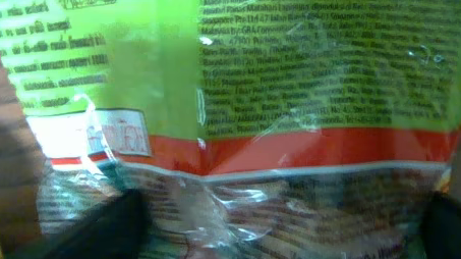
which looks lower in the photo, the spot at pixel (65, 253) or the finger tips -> The spot at pixel (65, 253) is lower in the photo.
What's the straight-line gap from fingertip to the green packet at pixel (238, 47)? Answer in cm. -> It measures 4.9 centimetres.
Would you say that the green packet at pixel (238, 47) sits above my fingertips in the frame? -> Yes.
